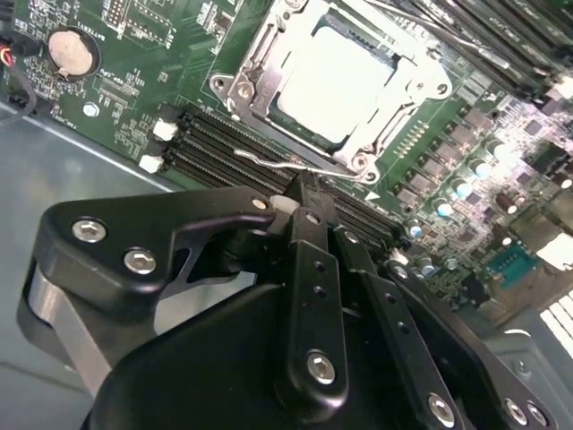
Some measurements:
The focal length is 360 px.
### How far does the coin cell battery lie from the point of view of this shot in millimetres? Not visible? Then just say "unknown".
164 mm.

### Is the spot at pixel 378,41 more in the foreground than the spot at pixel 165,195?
No.

